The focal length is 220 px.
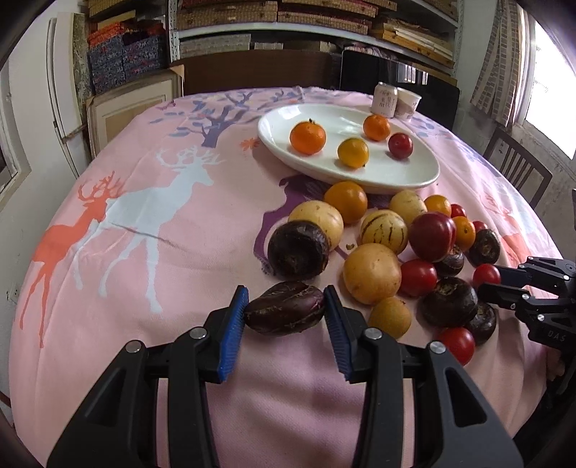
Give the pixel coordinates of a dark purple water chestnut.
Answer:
(284, 312)

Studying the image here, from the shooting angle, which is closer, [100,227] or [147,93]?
[100,227]

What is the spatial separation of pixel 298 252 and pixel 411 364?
0.302ft

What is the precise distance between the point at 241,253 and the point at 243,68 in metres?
1.20

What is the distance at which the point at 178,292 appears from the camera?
5.36 inches

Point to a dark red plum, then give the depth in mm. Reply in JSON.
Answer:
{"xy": [400, 145], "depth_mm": 265}

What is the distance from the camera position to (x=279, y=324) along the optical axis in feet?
0.34

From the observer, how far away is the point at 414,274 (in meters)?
0.14

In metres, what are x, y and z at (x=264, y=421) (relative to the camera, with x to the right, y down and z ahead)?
(-0.011, 0.097, 0.087)

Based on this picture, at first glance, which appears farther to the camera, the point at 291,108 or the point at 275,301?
the point at 291,108

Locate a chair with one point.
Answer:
(518,169)

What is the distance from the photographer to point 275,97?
49.9cm

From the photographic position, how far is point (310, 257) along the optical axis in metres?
0.14

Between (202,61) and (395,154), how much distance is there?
3.817 feet

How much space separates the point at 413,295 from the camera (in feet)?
0.46

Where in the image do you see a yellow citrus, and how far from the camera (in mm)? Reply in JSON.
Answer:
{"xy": [353, 152], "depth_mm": 230}

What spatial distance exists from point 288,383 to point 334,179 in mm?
169

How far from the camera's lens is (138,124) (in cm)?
37.0

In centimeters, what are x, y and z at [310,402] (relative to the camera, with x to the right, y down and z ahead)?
(1.4, 8.9, 9.5)

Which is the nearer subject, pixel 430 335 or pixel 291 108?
pixel 430 335

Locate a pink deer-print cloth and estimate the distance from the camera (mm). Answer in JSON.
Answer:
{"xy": [144, 234], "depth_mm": 169}

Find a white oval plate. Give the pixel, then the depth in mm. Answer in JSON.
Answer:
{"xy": [396, 176], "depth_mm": 249}

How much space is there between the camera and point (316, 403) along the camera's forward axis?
3.73 inches
